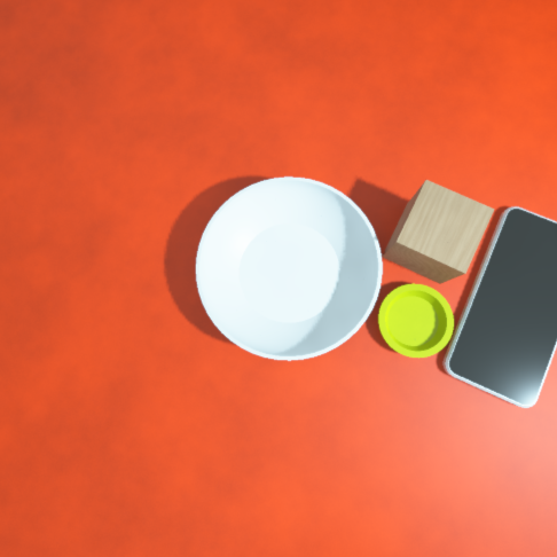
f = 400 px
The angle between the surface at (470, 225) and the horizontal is 0°.
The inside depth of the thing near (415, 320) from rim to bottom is 0.8 cm.
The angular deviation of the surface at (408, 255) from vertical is 0°.
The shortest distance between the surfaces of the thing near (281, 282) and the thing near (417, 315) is 1.6 cm.
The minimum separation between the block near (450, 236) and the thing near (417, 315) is 0.8 cm.
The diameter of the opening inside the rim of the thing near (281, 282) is 12.8 cm.
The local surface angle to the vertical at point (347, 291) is 55°.
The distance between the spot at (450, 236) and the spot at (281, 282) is 12.6 cm.
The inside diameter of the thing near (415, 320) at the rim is 4.5 cm.
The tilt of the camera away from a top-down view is 9°.
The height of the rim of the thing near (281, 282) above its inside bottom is 2.9 cm.
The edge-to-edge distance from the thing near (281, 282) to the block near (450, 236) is 0.8 cm.
